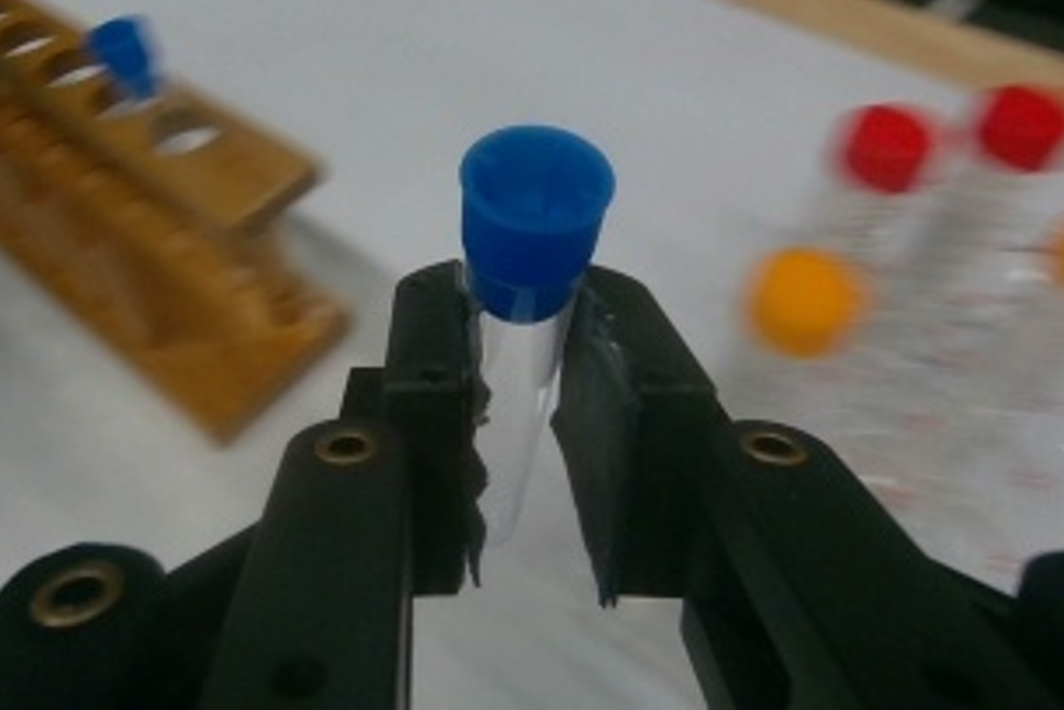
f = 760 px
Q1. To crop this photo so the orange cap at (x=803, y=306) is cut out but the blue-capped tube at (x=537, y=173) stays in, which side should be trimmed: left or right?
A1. right

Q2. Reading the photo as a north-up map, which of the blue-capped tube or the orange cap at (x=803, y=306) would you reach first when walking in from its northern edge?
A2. the blue-capped tube

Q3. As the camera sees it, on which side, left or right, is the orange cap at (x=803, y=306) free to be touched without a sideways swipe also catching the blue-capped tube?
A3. right

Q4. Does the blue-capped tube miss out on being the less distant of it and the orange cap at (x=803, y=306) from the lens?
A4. no

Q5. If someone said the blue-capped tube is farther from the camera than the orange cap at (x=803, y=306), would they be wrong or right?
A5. wrong

